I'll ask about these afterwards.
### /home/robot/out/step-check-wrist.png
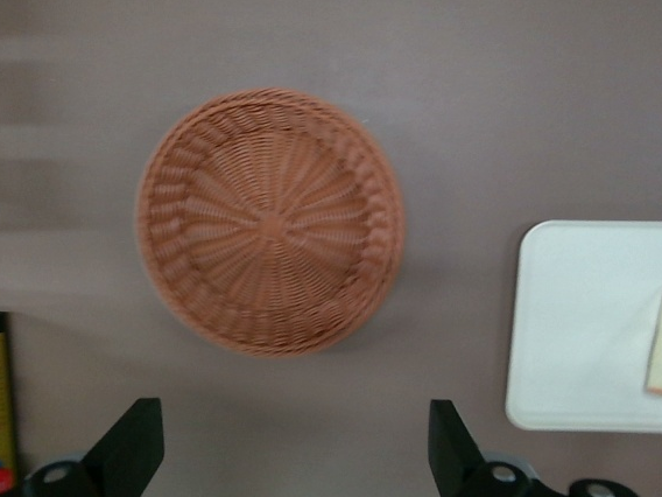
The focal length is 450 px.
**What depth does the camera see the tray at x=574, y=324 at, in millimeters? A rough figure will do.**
548

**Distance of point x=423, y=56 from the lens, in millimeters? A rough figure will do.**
506

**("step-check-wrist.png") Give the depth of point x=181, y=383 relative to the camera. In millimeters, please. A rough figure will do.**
587

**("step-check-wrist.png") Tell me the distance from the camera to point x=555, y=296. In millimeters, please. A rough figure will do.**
543

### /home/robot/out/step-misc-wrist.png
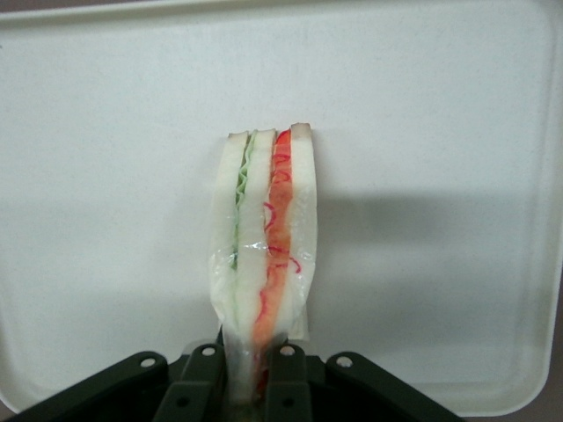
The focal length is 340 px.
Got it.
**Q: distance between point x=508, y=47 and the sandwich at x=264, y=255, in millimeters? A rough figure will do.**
175

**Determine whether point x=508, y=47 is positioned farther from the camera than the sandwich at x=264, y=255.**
Yes

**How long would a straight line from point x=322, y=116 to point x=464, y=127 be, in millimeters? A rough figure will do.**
82

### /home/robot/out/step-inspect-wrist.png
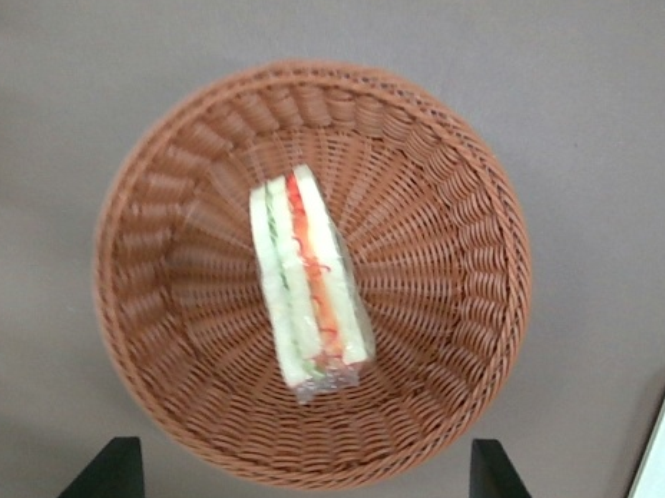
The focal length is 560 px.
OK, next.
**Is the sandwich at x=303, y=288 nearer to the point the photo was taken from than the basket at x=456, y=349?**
Yes

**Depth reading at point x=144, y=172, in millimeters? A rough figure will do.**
368

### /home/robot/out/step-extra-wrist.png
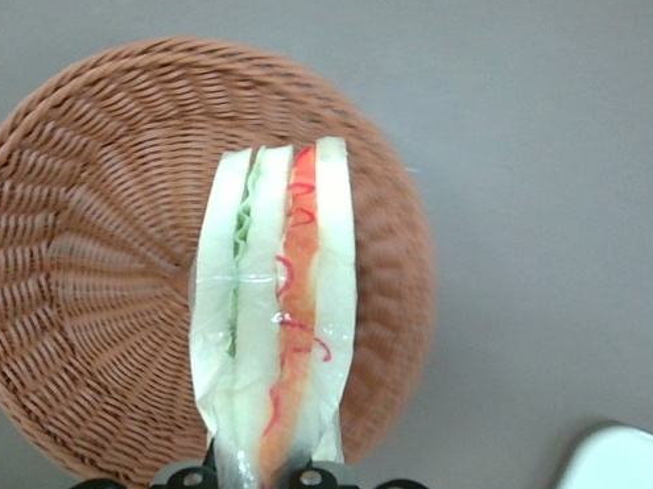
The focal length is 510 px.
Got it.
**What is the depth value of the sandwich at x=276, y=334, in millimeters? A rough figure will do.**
139

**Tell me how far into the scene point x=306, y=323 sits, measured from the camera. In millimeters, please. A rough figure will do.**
141

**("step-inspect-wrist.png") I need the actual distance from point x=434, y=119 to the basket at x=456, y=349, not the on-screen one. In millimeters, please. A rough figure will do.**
167

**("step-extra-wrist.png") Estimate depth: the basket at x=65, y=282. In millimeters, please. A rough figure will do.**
346

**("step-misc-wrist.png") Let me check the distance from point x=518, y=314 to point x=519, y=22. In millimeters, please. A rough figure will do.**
174

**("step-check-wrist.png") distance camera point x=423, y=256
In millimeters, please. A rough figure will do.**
544

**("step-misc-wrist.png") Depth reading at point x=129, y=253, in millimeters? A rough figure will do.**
225

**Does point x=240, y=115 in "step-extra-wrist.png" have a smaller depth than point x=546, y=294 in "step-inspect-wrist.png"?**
Yes

